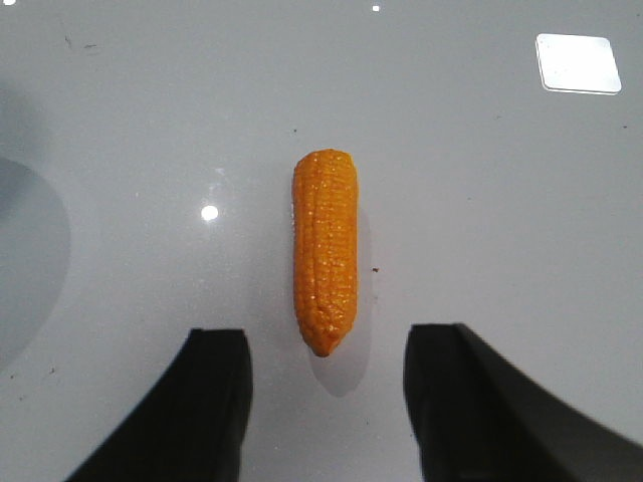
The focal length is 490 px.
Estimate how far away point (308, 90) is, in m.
0.411
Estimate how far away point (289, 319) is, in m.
0.315
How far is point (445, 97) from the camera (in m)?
0.410
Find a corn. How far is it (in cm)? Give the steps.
Location: (325, 181)
Edge pixels: (325, 150), (325, 355)
Apparent size = 355 − 150 = 205 px
Actual size ≈ 13.3 cm
Depth = focal length × actual size ÷ apparent size = 490 × 13.3 ÷ 205 = 31.8 cm
